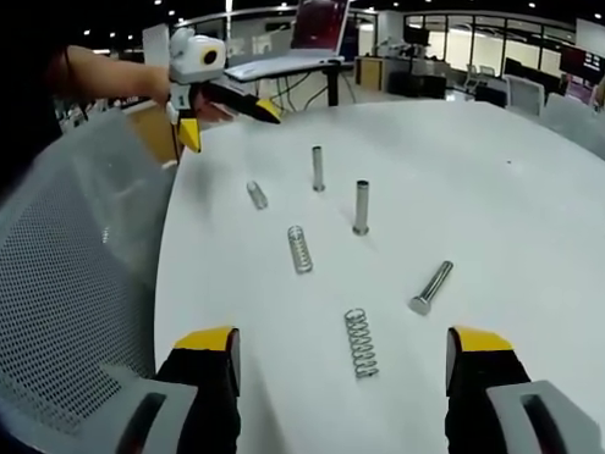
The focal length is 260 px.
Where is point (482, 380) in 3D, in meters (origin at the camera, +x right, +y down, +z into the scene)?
(0.055, 0.050, 0.057)

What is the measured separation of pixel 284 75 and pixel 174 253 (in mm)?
458

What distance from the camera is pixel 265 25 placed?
424.6cm

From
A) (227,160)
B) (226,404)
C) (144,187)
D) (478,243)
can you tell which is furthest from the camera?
(227,160)

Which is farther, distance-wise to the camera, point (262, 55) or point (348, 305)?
point (262, 55)

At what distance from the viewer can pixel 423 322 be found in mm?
173

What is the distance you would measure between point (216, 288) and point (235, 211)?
0.118 m

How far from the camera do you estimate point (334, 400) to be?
0.138m

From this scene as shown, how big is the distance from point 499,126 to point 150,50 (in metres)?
6.147

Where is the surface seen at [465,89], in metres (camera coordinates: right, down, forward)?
(3.181, -2.781, 3.923)

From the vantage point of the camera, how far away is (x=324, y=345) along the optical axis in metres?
0.172

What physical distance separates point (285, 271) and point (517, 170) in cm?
44.7

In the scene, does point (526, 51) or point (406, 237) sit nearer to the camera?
point (406, 237)

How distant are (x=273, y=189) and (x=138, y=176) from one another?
0.672ft

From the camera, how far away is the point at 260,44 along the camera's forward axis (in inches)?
173.59

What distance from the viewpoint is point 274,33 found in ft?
14.175

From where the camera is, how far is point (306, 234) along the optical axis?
27.0cm

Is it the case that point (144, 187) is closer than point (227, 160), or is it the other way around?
point (144, 187)

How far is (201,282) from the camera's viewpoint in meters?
0.230

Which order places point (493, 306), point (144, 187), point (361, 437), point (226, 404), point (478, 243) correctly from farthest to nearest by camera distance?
point (144, 187)
point (478, 243)
point (493, 306)
point (361, 437)
point (226, 404)

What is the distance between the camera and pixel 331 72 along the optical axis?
702 millimetres

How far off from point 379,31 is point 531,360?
6666 millimetres

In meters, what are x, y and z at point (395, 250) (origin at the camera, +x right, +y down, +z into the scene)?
(0.089, 0.023, 0.237)
